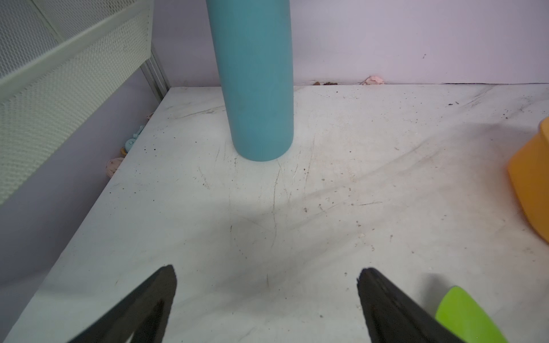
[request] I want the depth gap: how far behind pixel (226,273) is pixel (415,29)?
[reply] Roughly 0.125 m farther from the camera.
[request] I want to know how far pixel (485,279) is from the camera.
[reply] Pixel (485,279) sits about 0.194 m away.
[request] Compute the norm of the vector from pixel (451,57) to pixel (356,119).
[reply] It comes to 0.217 m.
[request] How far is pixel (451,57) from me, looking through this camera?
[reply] Maybe 0.359 m.
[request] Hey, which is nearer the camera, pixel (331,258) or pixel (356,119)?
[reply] Should be pixel (331,258).
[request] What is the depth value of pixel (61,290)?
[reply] About 0.205 m.
